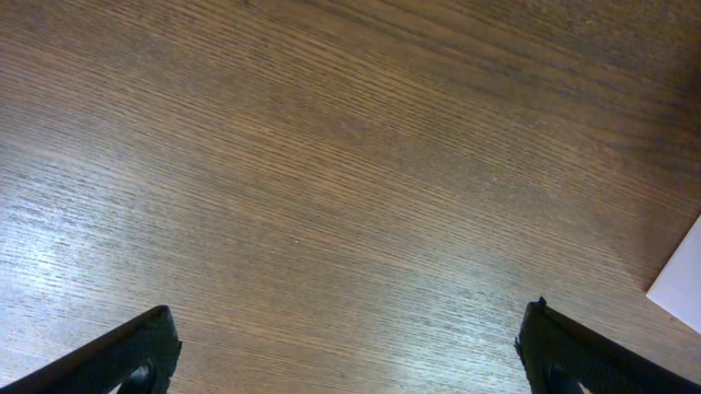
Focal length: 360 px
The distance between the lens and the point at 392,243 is 19.9cm.
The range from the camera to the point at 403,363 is 22.7cm.
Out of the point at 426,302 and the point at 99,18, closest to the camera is the point at 99,18.
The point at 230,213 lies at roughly 18.8cm from the camera.
